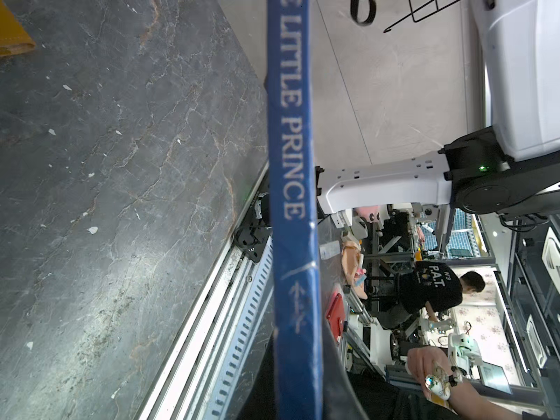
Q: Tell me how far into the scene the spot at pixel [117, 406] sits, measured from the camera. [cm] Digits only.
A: 27
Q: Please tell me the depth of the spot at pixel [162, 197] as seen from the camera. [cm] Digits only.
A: 33
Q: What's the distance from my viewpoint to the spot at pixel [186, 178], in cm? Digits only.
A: 37
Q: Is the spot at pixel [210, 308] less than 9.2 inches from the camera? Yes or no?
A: No.
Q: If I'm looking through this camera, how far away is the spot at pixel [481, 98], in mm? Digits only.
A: 496
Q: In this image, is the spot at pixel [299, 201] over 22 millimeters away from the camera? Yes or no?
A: Yes.
